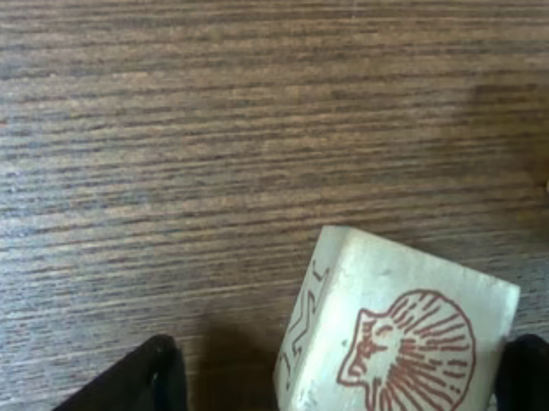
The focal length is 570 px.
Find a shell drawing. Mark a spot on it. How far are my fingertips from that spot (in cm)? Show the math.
Where the fingertips would meet: pixel (345, 365), depth ~ 9.5 cm
Shell drawing: pixel (410, 362), depth ~ 8.5 cm
Forward = object depth - fingertip depth = 8.5 - 9.5 = -1.0 cm
Right of the fingertips ~ 1.0 cm
Down from the fingertips ~ -0.4 cm
Straight-line distance = sqrt(forward**2 + right**2 + down**2) = sqrt((-1.0)**2 + 1.0**2 + (-0.4)**2) = 1.5 cm
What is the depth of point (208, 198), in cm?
11.0
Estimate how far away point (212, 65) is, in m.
0.113
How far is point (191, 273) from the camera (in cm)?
10.8
